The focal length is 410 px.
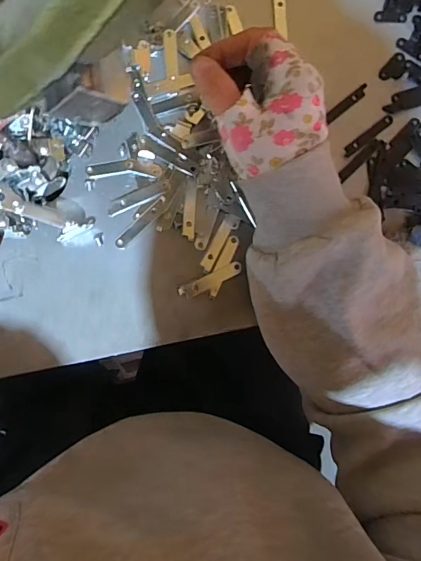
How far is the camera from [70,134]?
12.74 inches

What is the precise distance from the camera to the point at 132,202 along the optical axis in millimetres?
325

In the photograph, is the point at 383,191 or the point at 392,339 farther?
the point at 383,191

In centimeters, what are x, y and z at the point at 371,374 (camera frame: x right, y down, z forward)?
(11.0, 6.4, 28.0)

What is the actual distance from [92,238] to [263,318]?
14.6 centimetres

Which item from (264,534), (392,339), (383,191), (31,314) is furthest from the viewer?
(383,191)

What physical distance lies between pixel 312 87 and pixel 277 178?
0.06 meters

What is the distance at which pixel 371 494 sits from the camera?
283 mm

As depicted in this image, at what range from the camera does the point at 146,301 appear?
32.3 cm

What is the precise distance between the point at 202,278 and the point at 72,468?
183 millimetres

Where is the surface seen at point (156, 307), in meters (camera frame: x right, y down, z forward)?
(-0.042, 0.021, 0.324)

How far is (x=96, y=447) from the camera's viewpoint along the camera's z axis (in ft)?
1.16

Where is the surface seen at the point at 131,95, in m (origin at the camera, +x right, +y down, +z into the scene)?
(-0.063, -0.147, 0.326)

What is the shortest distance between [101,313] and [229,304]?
101mm

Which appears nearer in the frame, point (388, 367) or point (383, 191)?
point (388, 367)

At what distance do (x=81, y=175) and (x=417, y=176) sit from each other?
11.00 inches

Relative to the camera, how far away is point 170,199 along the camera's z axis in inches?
12.81

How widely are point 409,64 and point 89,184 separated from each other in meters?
0.29

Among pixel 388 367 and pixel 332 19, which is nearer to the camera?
pixel 388 367

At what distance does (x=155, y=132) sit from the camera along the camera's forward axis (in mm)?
327

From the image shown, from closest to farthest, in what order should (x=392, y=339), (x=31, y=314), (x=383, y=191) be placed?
(x=392, y=339) < (x=31, y=314) < (x=383, y=191)

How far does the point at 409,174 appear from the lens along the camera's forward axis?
34.9 cm

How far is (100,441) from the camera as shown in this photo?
363 mm
